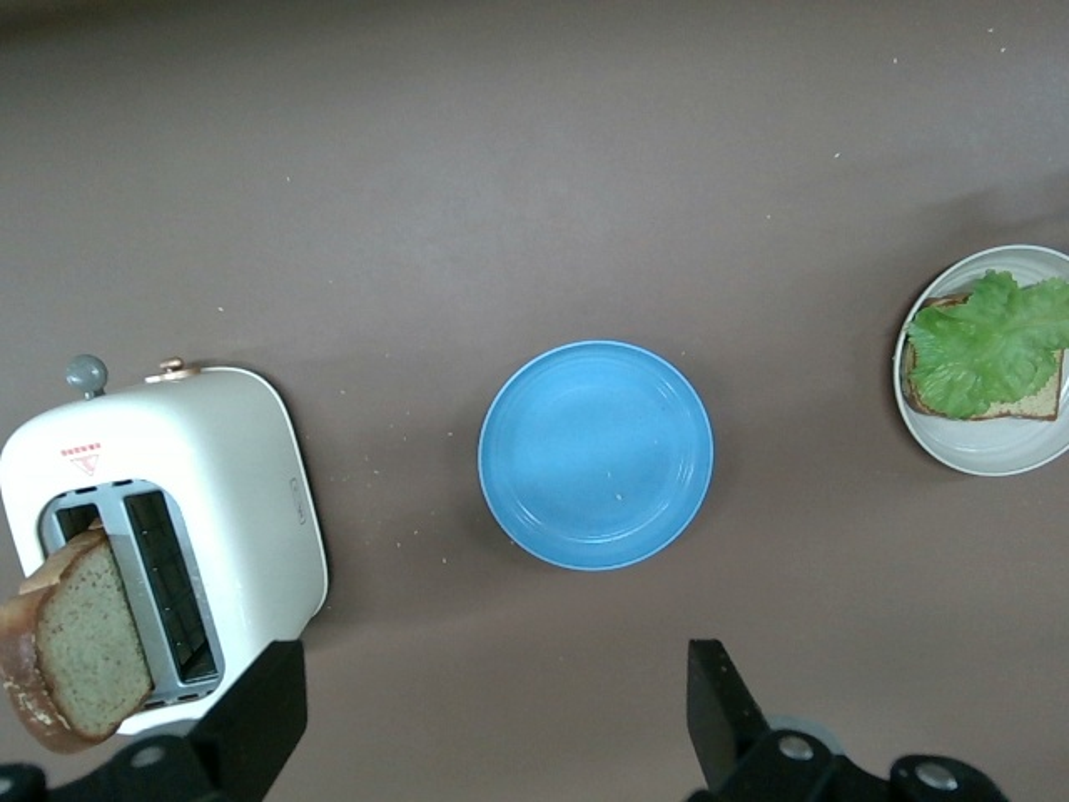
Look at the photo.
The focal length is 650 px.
[request] Tell me the distance from the viewpoint to the blue plate at (x=597, y=455). In mm, please. Number only.
[reply] 560
[request] the blue plate at (x=597, y=455) how wide
In mm, please. Number only.
[reply] 200
[request] If I drew a straight line from the ruffled green lettuce leaf at (x=994, y=335) to the beige plate at (x=1004, y=455), how long would it be in mm? Number only.
[reply] 115
[request] For the beige plate at (x=1004, y=455) and the toaster, whose distance to the camera is larger?
[reply] beige plate
